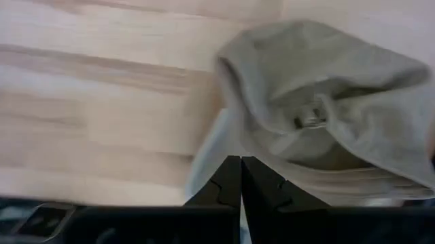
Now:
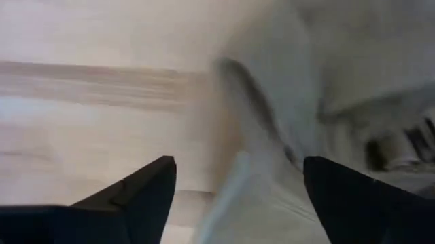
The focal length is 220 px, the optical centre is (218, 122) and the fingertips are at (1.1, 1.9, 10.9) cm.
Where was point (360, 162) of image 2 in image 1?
[287, 129]
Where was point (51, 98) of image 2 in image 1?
[94, 80]
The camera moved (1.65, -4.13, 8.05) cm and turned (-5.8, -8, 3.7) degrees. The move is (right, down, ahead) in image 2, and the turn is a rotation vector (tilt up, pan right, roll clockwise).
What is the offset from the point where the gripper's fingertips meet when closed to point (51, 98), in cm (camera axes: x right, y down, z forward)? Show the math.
Match in image 1: (94, 80)
Lens distortion: small
Corrected for the turn = (94, 80) rotated by (5.8, 8, -3.7) degrees = (127, 67)
Parallax in x = 127 - 51 = 76 px
Pixels from centre = 127 - 218 = -91 px
Depth = (focal length * move right - pixels from centre * move ahead) / parallax = (220 * 1.65 - (-91) * 8.05) / 76 = (363 - (-732.55)) / 76 = 1095.55 / 76 = 14.4 cm
Right of the camera = (x - centre x) * depth / focal length = (51 - 218) * 14.4 / 220 = -10.9 cm
Down from the camera = (y - centre y) * depth / focal length = (98 - 122) * 14.4 / 220 = -1.6 cm
Offset = (right, down, depth) - fingertips = (-10.9, -1.6, 14.4) - (1.1, 1.9, 10.9) = (-12.0, -3.5, 3.5) cm
Between the fingers? no
